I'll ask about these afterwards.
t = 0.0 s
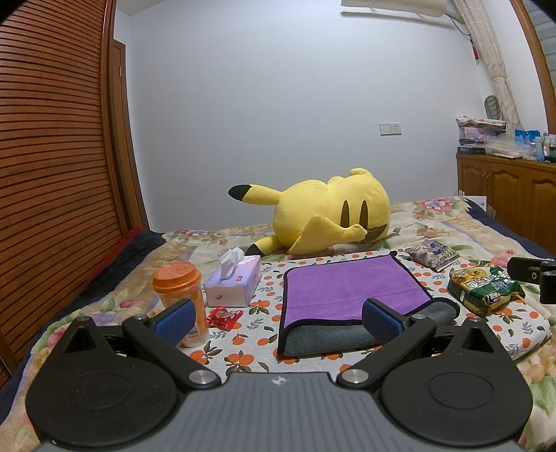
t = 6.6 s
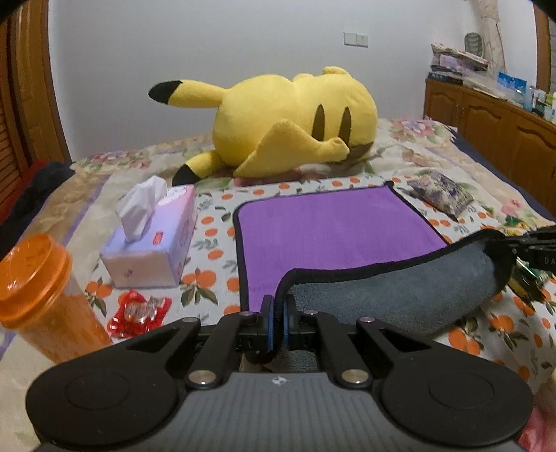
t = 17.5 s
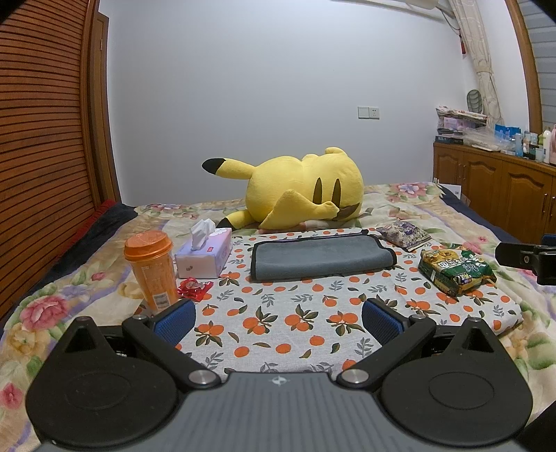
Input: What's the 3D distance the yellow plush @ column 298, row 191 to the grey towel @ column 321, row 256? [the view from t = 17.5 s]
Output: ~28.7 centimetres
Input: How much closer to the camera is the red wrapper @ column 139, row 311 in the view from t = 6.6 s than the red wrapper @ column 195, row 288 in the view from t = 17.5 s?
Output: 21.9 centimetres
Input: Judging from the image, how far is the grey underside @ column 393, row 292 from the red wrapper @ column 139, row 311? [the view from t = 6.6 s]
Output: ~24.4 centimetres
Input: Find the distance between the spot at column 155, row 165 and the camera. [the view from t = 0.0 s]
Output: ~179.9 centimetres
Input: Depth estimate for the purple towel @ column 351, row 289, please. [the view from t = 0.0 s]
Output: ~51.8 centimetres
